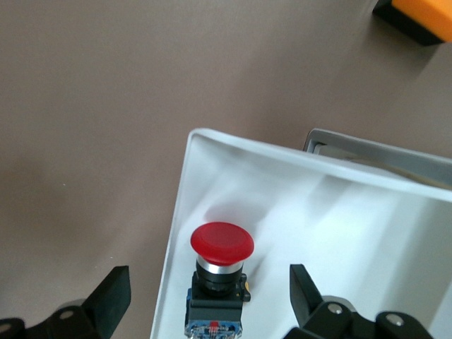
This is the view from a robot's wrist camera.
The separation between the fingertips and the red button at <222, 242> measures 18 millimetres.
